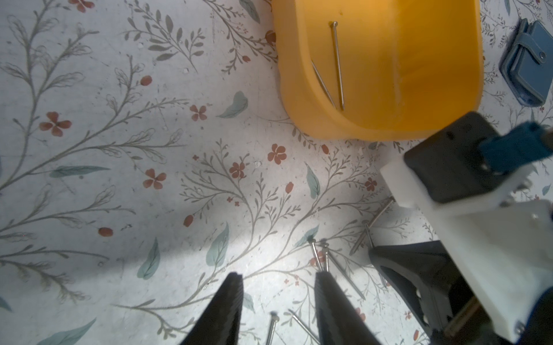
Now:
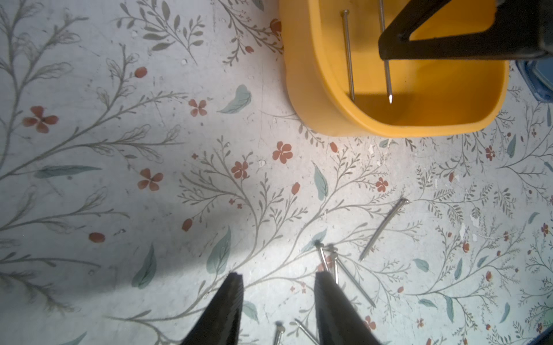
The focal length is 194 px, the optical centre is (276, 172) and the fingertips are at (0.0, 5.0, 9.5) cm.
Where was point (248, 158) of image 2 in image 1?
[245, 159]
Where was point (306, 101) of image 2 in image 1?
[298, 106]
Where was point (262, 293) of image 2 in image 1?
[258, 285]
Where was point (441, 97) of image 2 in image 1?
[425, 103]
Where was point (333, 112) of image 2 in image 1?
[324, 116]
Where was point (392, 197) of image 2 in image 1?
[381, 196]
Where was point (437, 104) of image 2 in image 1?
[421, 109]
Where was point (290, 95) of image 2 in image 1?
[284, 101]
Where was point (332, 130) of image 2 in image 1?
[323, 133]
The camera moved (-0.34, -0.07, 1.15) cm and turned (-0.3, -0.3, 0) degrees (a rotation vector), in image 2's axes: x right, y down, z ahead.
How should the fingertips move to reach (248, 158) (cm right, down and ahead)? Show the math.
Same point in image 1: (245, 159)
Lens distortion: small
Without the rotation = (245, 159) rotated by (0.3, 0.3, 0) degrees = (246, 158)
Disparity in x = 246 - 248 = -2 px, too small to triangulate
Estimated depth ≈ 14.5 cm
Right of the camera = (x - centre x) × depth / focal length = (248 - 276) × 14.5 / 194 = -2.1 cm
Down from the camera = (y - centre y) × depth / focal length = (158 - 172) × 14.5 / 194 = -1.0 cm
From the fingertips = (right, down, depth) - fingertips = (-2.1, -1.0, 14.5) - (0.0, 5.0, 9.5) = (-2.1, -6.0, 5.0) cm
Between the fingers? no
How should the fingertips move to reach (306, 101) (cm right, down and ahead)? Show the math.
Same point in image 1: (298, 106)
Lens distortion: small
Without the rotation = (298, 106) rotated by (0.3, 0.3, 0) degrees = (299, 105)
Disparity in x = 299 - 306 = -7 px, too small to triangulate
Estimated depth ≈ 12.5 cm
Right of the camera ≈ 1.9 cm
Down from the camera ≈ -4.3 cm
From the fingertips = (right, down, depth) - fingertips = (1.9, -4.3, 12.5) - (0.0, 5.0, 9.5) = (1.9, -9.3, 3.0) cm
Between the fingers? no
